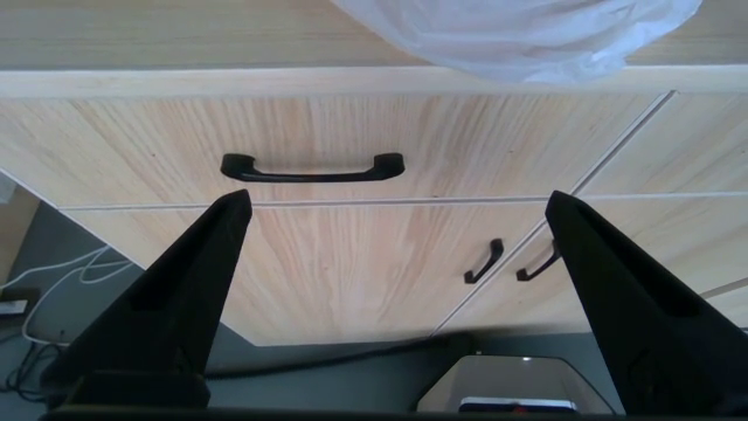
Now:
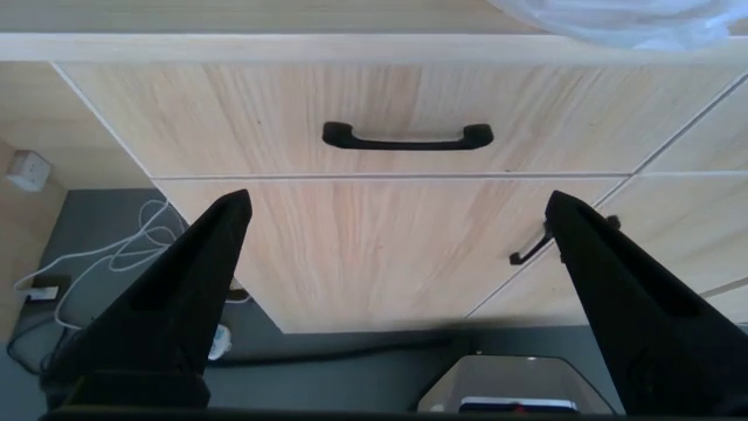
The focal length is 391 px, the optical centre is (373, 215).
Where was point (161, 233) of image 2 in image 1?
hidden
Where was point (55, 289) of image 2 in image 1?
[24, 302]
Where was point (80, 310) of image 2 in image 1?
[48, 325]
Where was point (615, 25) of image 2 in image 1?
[499, 57]
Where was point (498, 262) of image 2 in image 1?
[453, 280]
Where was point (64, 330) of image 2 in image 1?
[32, 345]
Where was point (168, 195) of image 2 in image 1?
[84, 224]
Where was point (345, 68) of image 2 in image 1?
[225, 102]
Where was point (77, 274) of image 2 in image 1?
[46, 287]
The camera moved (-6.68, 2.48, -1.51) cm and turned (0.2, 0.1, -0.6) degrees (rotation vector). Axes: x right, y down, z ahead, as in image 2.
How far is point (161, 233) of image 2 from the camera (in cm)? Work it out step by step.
In image 1: hidden, so can't triangulate
Depth: about 102.2 cm
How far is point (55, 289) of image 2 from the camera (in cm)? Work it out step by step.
In image 1: (24, 302)
Lens distortion: small
Corrected for the turn = (24, 302) rotated by (-0.2, -0.1, 0.6) degrees = (22, 300)
Shift in x = 22 - 55 = -33 px
Pixels from centre = 22 - 373 = -351 px
Depth = (focal length * move right - pixels from centre * move ahead) / shift = (391 * (-6.68) - (-351) * (-1.51)) / (-33) = (-2611.88 - 530.01) / (-33) = -3141.89 / (-33) = 95.2 cm
